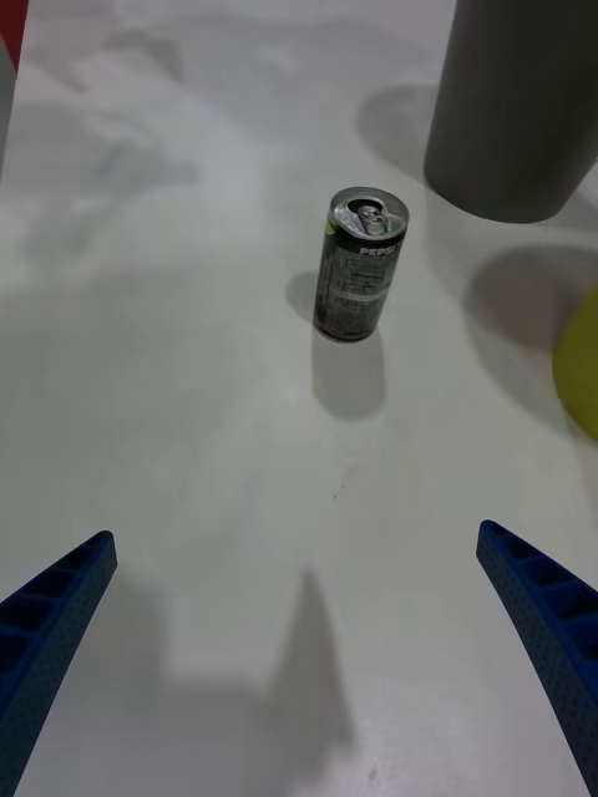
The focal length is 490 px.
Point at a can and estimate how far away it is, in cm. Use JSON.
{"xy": [364, 239], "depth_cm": 29.8}
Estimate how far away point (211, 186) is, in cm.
47.4
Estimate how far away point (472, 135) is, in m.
0.434
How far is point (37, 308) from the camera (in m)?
0.371
